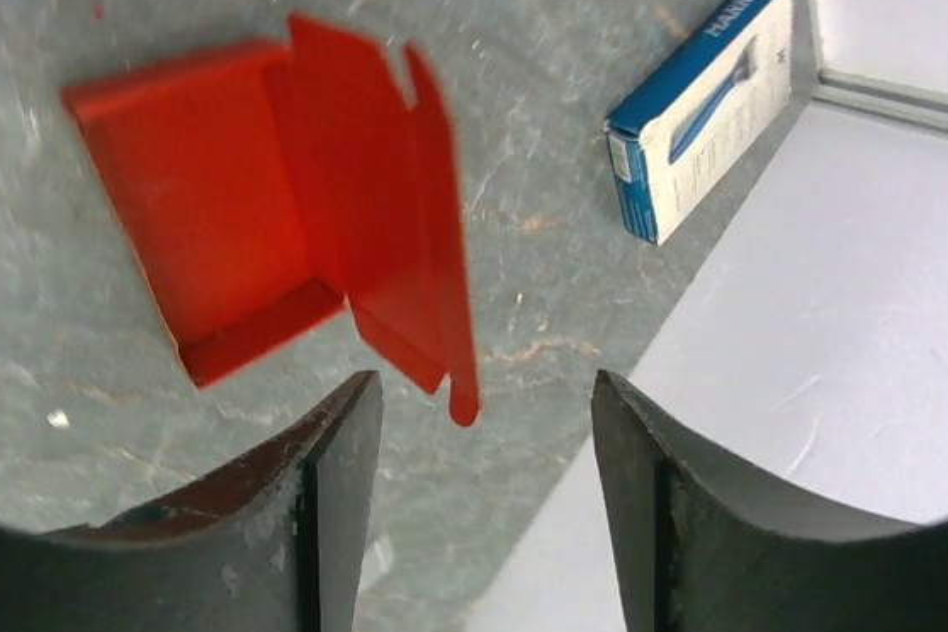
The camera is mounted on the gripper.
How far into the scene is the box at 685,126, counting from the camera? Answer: 46.9 cm
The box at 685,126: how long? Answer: 20.0 cm
